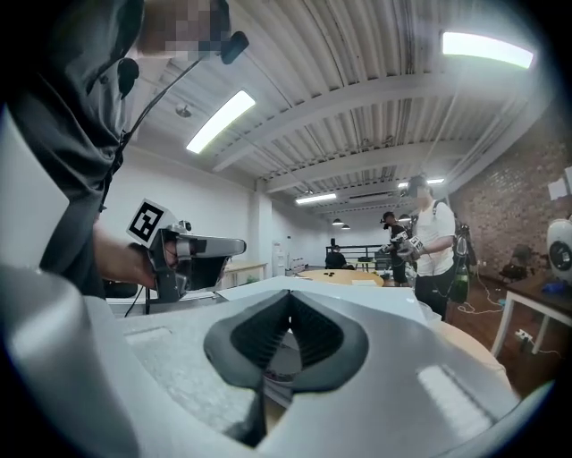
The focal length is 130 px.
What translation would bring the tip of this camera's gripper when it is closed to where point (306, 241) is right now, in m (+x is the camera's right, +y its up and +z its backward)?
(0.631, -0.571, -5.402)

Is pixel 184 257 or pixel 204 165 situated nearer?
pixel 184 257

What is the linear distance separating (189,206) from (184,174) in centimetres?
59.7

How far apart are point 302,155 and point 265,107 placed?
4.204 ft

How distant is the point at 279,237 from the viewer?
434.6cm

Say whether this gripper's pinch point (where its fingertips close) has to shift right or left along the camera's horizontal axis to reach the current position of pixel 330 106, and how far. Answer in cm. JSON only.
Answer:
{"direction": "right", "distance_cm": 45.4}

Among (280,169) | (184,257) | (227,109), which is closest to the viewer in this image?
(184,257)

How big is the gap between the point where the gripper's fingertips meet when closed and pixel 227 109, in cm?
154.8

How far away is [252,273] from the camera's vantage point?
3371 mm

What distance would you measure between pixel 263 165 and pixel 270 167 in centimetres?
19.8

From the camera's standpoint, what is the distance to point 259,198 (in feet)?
11.318

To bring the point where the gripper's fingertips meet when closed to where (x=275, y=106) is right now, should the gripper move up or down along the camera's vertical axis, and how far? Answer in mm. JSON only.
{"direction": "up", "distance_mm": 1669}

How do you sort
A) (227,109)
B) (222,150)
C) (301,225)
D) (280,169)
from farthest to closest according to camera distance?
1. (301,225)
2. (280,169)
3. (222,150)
4. (227,109)

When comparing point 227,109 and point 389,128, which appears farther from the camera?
point 389,128

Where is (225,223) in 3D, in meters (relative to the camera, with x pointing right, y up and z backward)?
(-1.429, 0.059, -2.799)

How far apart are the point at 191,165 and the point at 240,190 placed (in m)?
1.279

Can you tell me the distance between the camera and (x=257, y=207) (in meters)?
3.406

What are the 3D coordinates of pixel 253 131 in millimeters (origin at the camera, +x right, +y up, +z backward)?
(-596, 1505, -1857)

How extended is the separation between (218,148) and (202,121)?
2.317 feet

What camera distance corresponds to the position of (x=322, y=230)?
17.684 feet

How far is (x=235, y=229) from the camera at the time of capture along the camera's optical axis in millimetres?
3006

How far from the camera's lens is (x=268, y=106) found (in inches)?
57.75

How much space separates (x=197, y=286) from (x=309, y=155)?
9.693ft

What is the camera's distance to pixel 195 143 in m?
1.328

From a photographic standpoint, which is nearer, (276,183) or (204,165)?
(204,165)

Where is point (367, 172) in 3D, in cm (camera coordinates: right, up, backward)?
(202.4, 141.5, -316.5)

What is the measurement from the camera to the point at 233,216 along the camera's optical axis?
2987 mm
